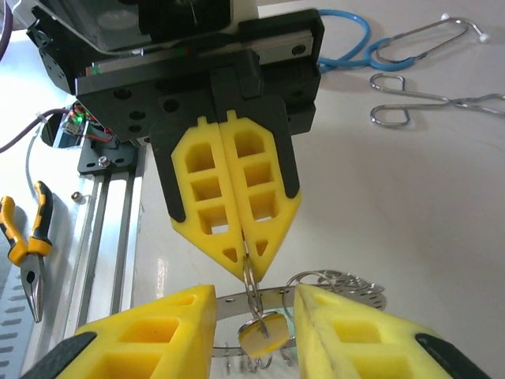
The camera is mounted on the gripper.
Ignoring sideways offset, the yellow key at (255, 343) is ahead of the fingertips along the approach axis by 0.3 in.
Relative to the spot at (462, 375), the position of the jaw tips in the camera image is higher.
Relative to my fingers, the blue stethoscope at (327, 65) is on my right.
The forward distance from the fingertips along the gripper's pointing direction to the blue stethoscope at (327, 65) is 16.0 in.
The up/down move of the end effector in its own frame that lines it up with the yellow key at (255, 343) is 1.2 in down.
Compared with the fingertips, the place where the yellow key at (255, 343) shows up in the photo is lower.
